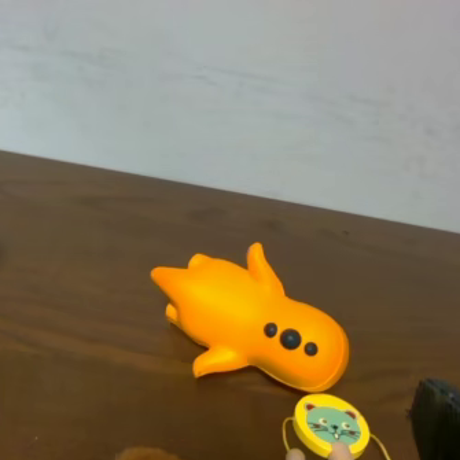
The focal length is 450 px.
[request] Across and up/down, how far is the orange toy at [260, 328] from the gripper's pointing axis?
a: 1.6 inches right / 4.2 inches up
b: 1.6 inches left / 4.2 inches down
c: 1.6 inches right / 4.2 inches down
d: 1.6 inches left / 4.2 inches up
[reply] c: 1.6 inches right / 4.2 inches down
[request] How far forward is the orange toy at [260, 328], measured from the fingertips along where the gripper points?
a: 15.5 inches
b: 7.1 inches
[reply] b: 7.1 inches
